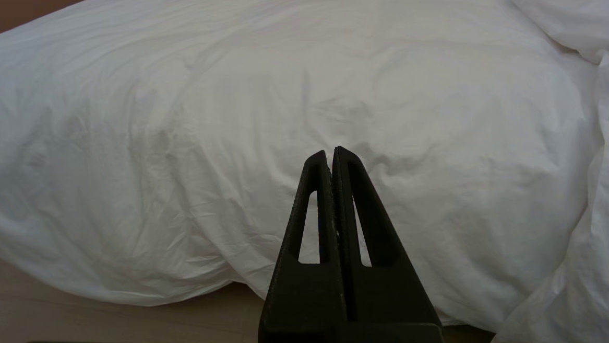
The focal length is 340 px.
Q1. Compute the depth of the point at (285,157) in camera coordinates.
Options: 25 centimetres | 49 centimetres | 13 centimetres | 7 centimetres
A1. 49 centimetres

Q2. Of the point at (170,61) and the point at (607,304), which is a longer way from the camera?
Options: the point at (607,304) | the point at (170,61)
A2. the point at (170,61)

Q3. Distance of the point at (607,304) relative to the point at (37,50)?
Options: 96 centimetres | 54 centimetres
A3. 96 centimetres

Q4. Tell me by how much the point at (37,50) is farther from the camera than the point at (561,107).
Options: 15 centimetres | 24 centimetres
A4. 15 centimetres

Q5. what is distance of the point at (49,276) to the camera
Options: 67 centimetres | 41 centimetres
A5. 67 centimetres

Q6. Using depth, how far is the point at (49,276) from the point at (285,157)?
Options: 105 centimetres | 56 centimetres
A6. 56 centimetres

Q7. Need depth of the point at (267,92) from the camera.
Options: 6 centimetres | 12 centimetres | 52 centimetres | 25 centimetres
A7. 52 centimetres

